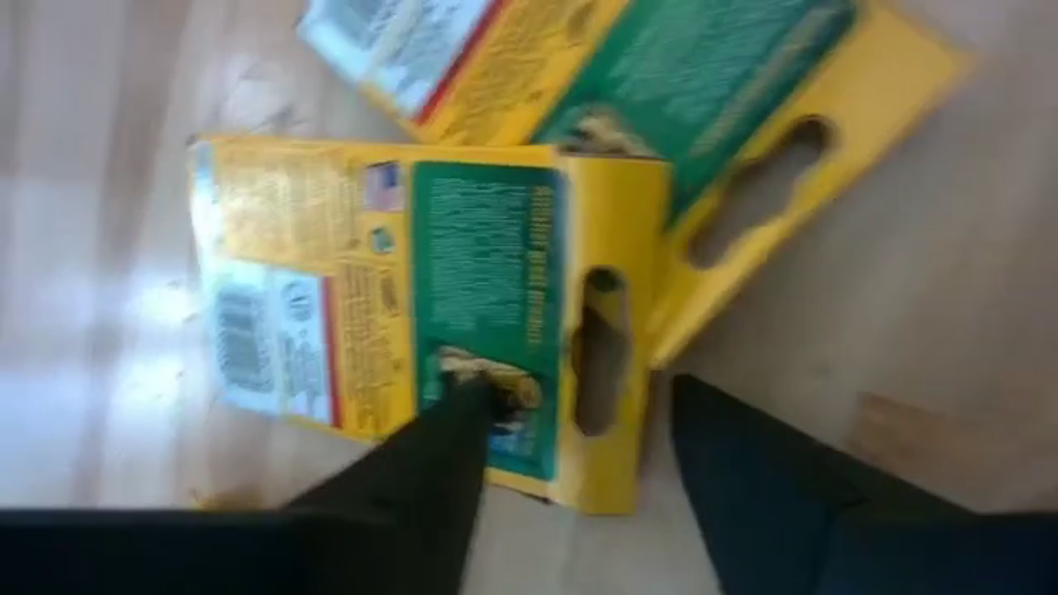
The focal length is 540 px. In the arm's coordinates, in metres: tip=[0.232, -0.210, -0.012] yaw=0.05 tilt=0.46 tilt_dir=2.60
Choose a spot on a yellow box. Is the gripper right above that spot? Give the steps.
Yellow box: pixel (402, 258)
Spot straight below the gripper: (583, 396)
Offset right in the picture: about -0.031 m
Offset up in the picture: about 0.028 m
Picture right, in the arm's axes = (cos(yaw), sin(yaw)) = (cos(0.05), sin(0.05)) = (0.999, 0.050)
Picture up, in the arm's axes = (-sin(yaw), cos(yaw)) = (-0.050, 0.999)
Move = offset right * picture right + offset up * picture up = -0.031 * (0.999, 0.050) + 0.028 * (-0.050, 0.999) = (-0.032, 0.026) m
Goal = tip + move = (0.232, -0.210) + (-0.032, 0.026) = (0.200, -0.184) m
Distance to move = sqrt((-0.032)^2 + 0.026^2) = 0.041 m
Lined up (within 0.02 m)? 0.041 >= 0.02, so no
